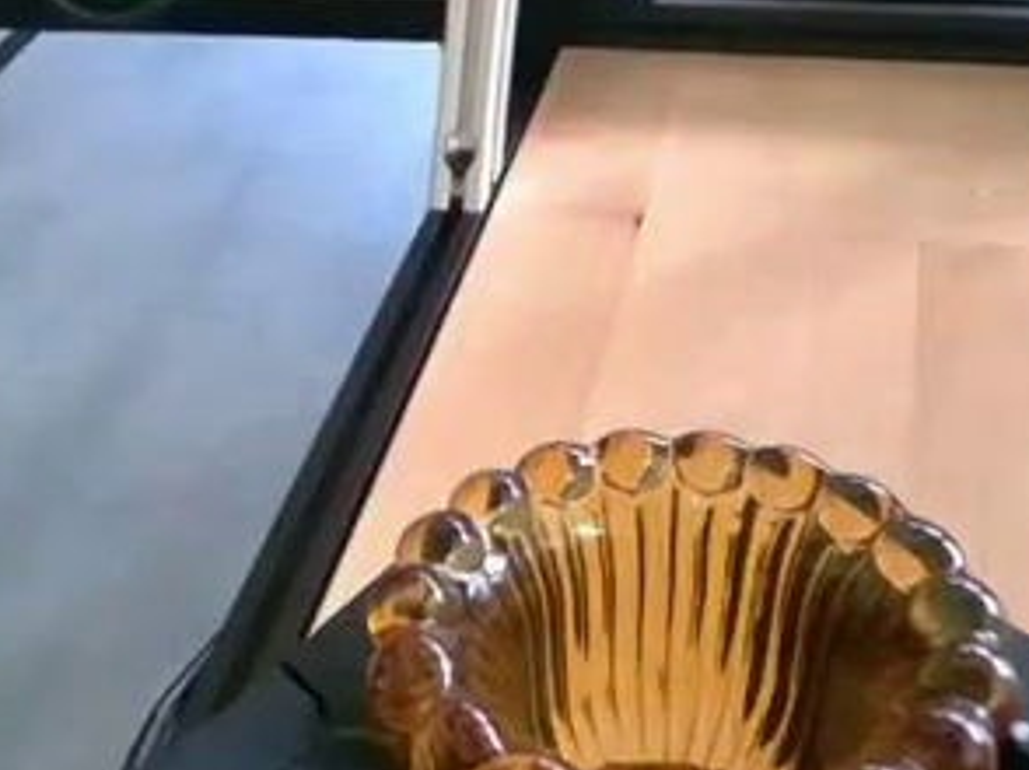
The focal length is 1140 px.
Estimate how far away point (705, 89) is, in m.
0.430
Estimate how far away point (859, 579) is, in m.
0.087
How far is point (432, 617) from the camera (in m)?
0.083
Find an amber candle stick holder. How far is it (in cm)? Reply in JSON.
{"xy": [698, 687], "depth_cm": 10.0}
